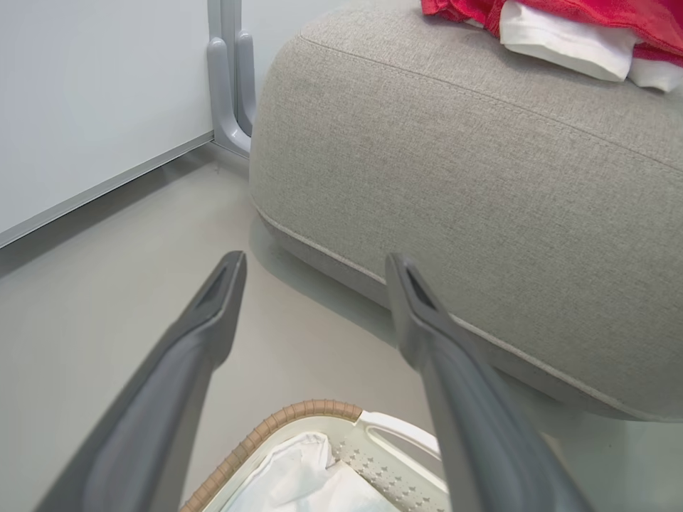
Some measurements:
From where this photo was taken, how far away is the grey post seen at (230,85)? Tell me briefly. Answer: 59.1 centimetres or so.
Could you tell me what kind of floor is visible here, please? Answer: A smooth, plain grey floor
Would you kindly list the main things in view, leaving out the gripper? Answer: Sofa or ottoman, folded clothes, basket with fabric, white panels
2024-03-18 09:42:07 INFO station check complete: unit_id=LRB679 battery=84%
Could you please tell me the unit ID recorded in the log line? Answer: LRB679
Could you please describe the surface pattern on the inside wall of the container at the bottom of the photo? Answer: The inside wall is dotted with many small holes or bumps.
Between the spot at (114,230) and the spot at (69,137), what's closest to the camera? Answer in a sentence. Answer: It's the spot at (69,137).
